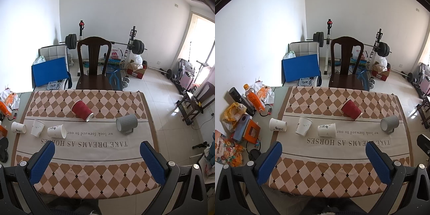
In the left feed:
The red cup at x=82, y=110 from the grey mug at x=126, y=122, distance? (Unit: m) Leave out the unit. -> 0.249
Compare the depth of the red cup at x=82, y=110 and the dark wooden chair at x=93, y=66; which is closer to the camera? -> red cup
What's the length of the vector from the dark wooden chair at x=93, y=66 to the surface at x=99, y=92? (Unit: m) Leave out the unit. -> 0.712
